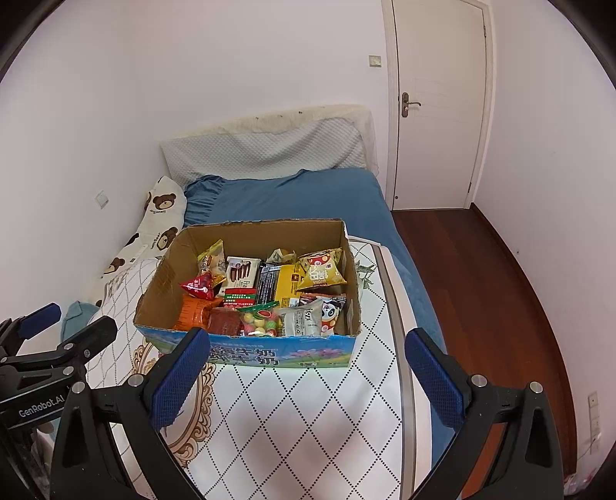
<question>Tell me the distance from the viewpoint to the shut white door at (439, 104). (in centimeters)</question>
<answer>~123.4 centimetres.</answer>
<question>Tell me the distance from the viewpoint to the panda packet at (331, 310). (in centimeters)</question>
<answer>~40.7 centimetres.</answer>
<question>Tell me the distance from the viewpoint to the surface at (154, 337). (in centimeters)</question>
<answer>~33.3 centimetres.</answer>
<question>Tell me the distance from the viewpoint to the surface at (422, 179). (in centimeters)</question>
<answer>~174.3 centimetres.</answer>
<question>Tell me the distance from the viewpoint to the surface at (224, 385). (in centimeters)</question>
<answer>~38.2 centimetres.</answer>
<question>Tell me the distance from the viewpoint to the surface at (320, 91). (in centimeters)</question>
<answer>~125.0 centimetres.</answer>
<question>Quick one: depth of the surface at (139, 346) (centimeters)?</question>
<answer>~45.6 centimetres.</answer>
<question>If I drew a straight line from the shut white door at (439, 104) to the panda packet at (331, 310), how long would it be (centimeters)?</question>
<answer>~172.7 centimetres.</answer>
